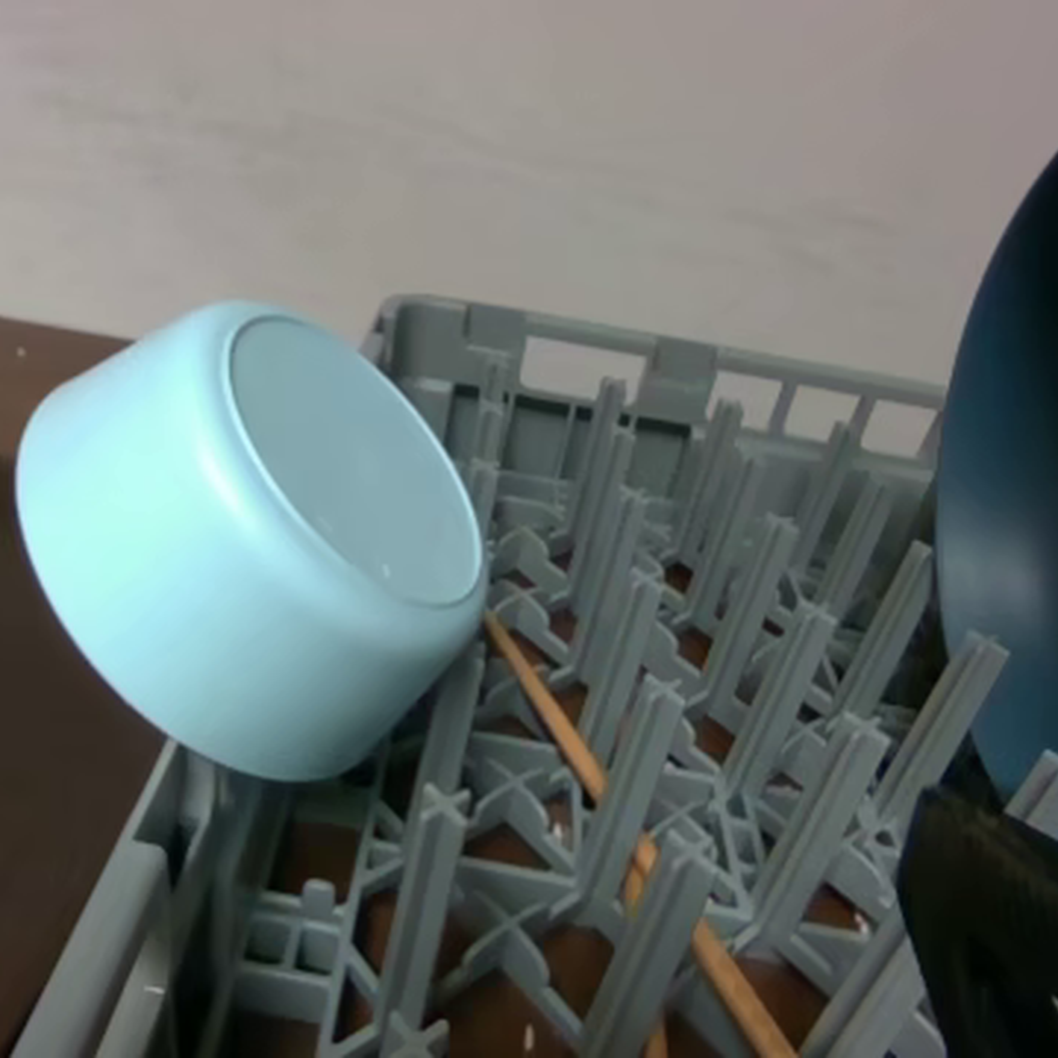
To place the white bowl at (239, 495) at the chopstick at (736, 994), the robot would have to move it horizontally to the right in the image.
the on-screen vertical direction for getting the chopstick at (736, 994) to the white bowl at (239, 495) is up
